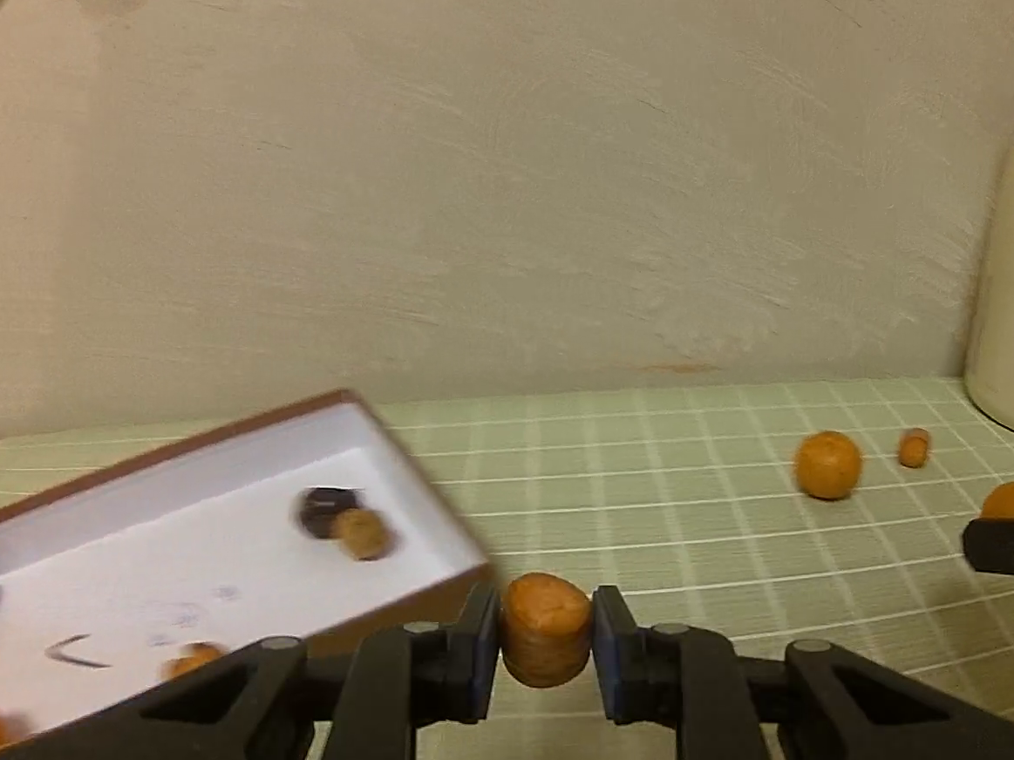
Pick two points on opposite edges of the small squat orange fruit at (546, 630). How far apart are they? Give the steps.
Real size ≈ 2.6 cm
Edges: (546, 573), (546, 688)
Apparent size = 688 - 573 = 115 px
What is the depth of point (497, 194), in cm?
43.7
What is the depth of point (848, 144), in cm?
41.5
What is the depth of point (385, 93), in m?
0.396
